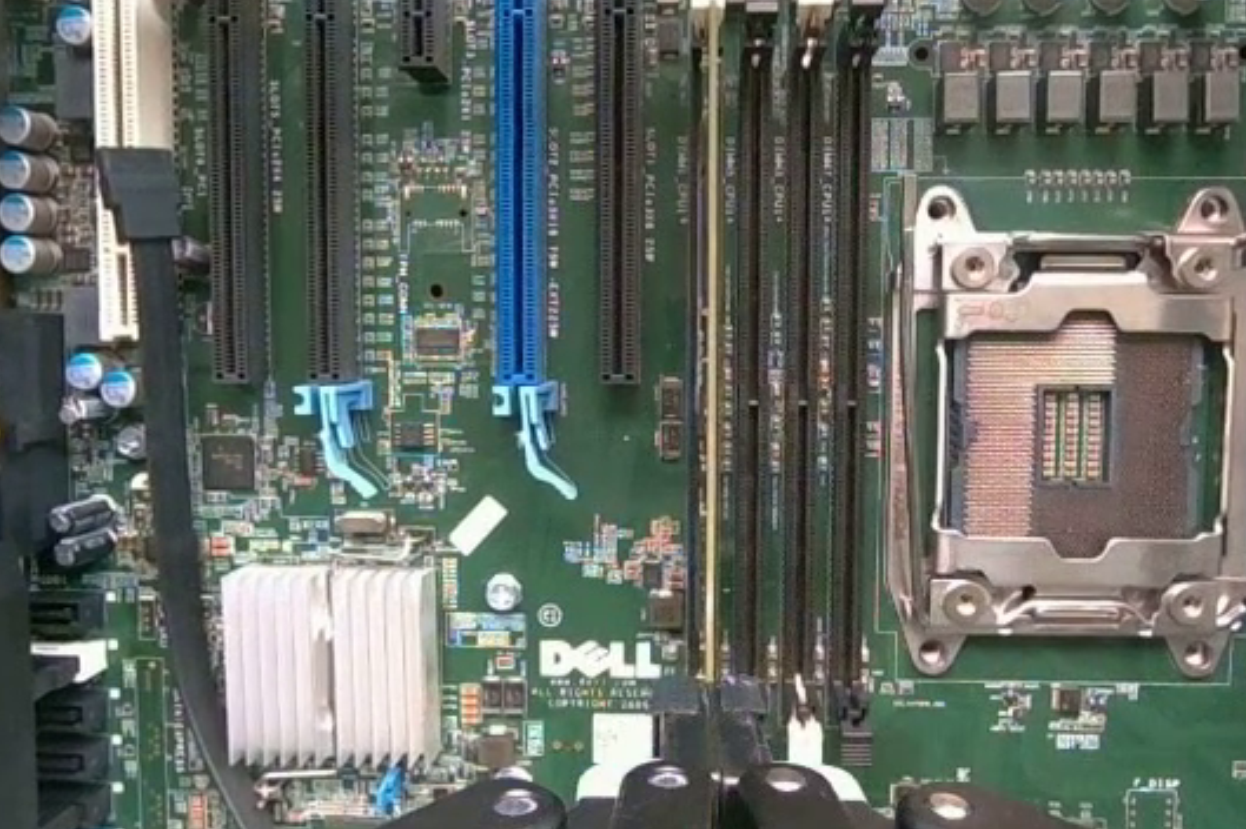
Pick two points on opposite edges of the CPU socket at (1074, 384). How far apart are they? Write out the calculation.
Actual span ≈ 8.4 cm
Edges: (1074, 236), (1074, 634)
Span in pixels = 634 - 236 = 398 px
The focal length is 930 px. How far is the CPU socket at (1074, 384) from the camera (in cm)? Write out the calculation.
Depth = focal length × actual span / span in pixels = 930 × 8.4 / 398 = 19.6 cm
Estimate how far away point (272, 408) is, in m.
0.21
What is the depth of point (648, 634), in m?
0.20
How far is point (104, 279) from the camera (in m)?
0.19
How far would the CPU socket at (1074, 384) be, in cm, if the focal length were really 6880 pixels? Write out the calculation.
Depth = focal length × actual span / span in pixels = 6880 × 8.4 / 398 = 145.2 cm
